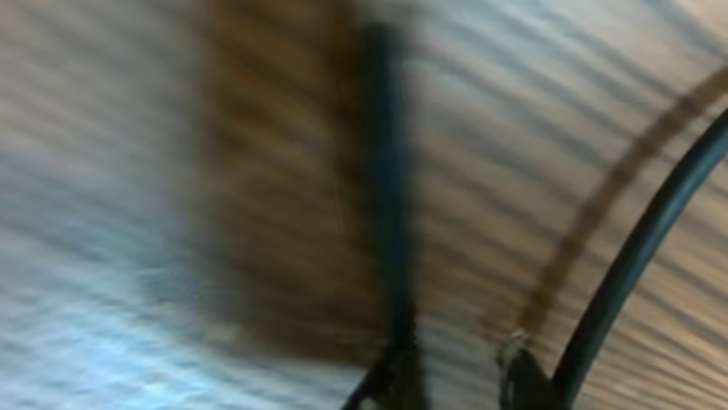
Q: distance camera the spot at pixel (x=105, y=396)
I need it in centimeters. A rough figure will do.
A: Around 10 centimeters.
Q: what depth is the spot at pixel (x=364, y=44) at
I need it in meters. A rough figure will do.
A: Around 0.09 meters.
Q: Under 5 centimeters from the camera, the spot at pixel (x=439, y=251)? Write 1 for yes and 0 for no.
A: 0
